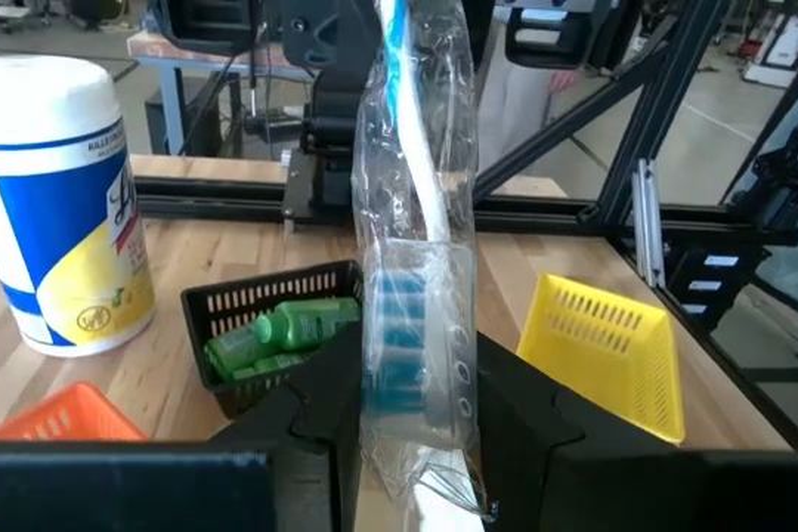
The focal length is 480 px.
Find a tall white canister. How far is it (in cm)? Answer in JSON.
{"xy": [43, 207], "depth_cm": 31.7}
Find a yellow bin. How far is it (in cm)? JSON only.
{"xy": [600, 348], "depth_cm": 45.3}
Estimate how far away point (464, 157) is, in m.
0.098
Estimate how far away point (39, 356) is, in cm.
39.3
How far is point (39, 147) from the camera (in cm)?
29.6
